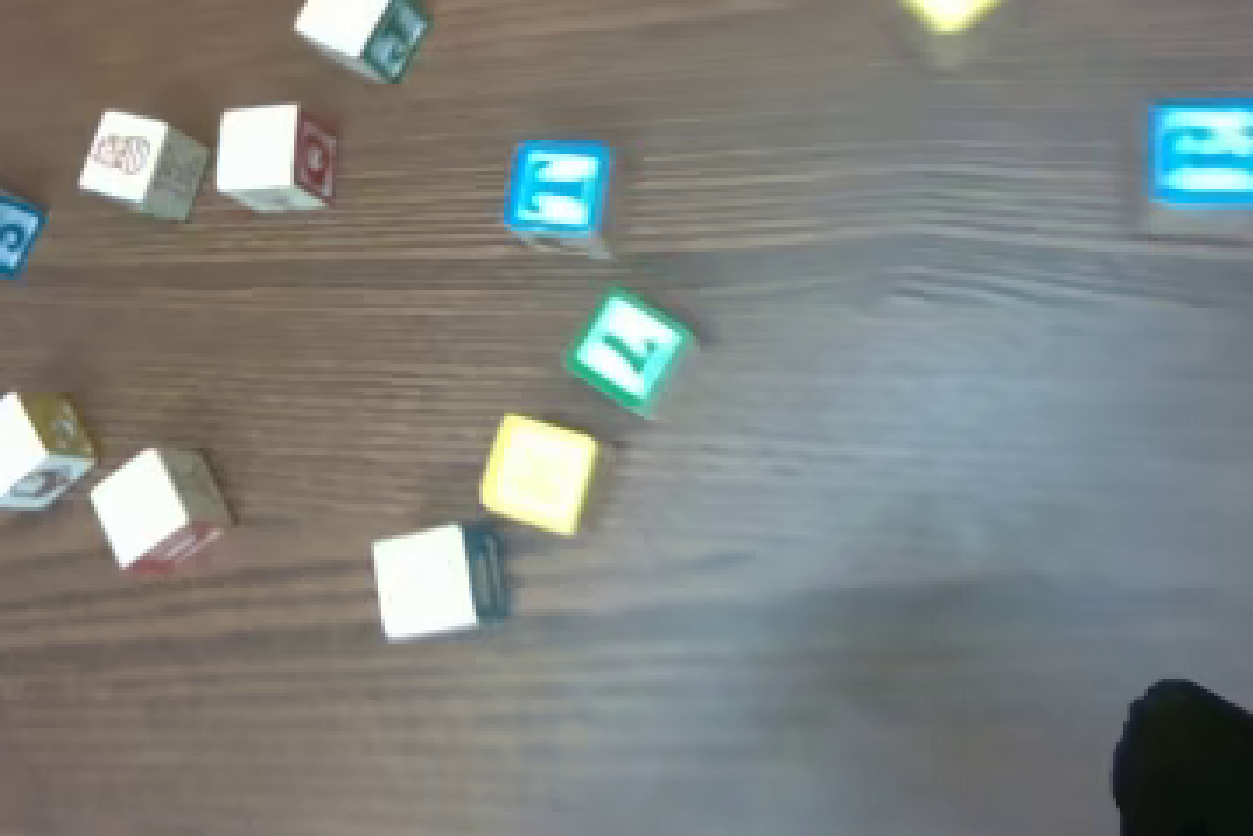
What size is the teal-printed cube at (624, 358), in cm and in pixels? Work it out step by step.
Physical size ≈ 2.9 cm
Opposite edges: (605, 389), (656, 310)
Size in pixels = sqrt((656 - 605)^2 + (389 - 310)^2) = 94 px
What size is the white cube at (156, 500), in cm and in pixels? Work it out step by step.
Physical size ≈ 3.7 cm
Opposite edges: (137, 458), (182, 557)
Size in pixels = sqrt((182 - 137)^2 + (557 - 458)^2) = 109 px
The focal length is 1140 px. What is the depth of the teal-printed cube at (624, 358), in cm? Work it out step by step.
Depth = focal length * physical size / size in pixels = 1140 * 2.9 / 94 = 35.2 cm
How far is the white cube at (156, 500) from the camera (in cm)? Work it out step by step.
Depth = focal length * physical size / size in pixels = 1140 * 3.7 / 109 = 38.7 cm
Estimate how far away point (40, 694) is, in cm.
41.2
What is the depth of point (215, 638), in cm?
39.7
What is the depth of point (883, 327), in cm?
35.5
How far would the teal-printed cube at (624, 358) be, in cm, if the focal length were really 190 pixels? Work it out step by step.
Depth = focal length * physical size / size in pixels = 190 * 2.9 / 94 = 5.9 cm
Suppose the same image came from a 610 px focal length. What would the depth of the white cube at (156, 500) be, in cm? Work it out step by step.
Depth = focal length * physical size / size in pixels = 610 * 3.7 / 109 = 20.7 cm
